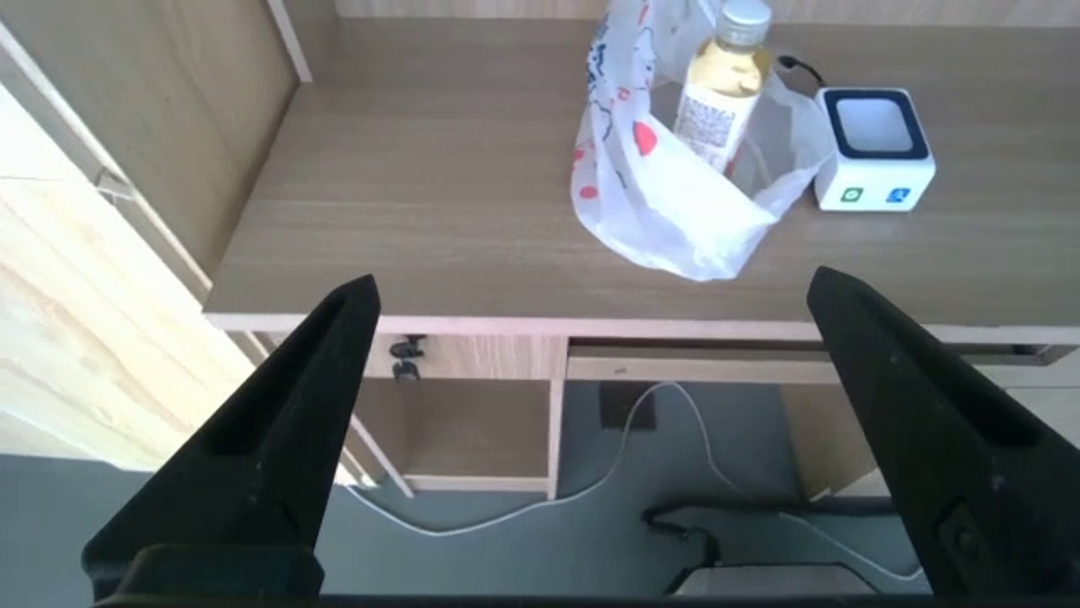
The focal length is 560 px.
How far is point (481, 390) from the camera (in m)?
1.109
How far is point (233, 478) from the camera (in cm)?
7.6
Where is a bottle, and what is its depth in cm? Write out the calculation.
Position in the image: (729, 66)
Endpoints: (689, 66), (760, 93)
Size in pixels = √((760 − 689)² + (93 − 66)²) = 76 px
Actual size ≈ 6.2 cm
Depth = focal length × actual size / size in pixels = 560 × 6.2 / 76 = 45.7 cm
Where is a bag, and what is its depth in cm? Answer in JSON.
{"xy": [672, 213], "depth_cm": 46.5}
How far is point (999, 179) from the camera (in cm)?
58.0
